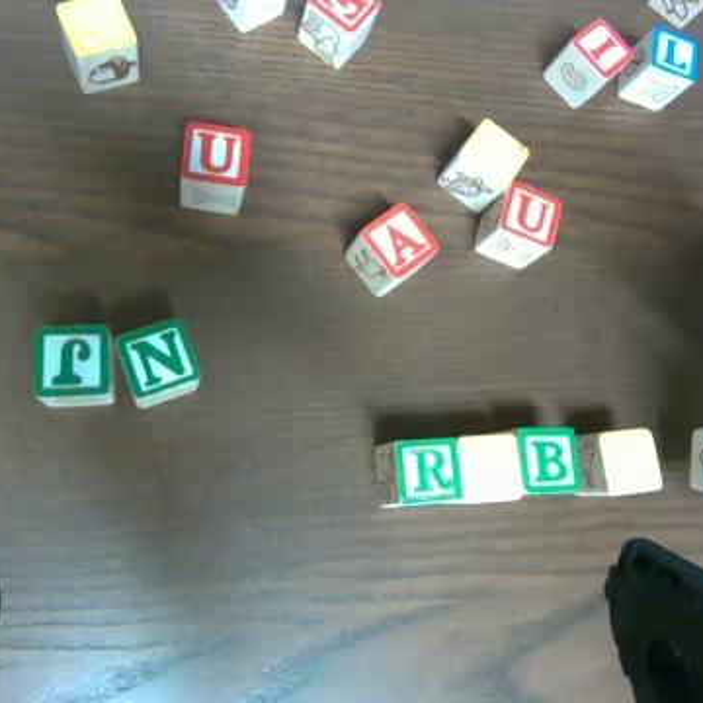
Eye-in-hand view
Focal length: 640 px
Which side of the yellow cube @ (x=100, y=36) would you tap to send it toward the middle of the picture, right or left?
Answer:
Left.
If horizontal pixel positions are counted from the image's right edge, is the green cube @ (x=157, y=350)'s value larger or smaller than the gripper's?
Answer:
Larger.
Which way should the camera pan to push the yellow cube @ (x=100, y=36) further from the centre of the view, left or right?
Answer:
Right.
Which half of the picture would contain the green cube @ (x=157, y=350), left or right, after a flip that keeps the left and right edges where they are?
Answer:
Left.
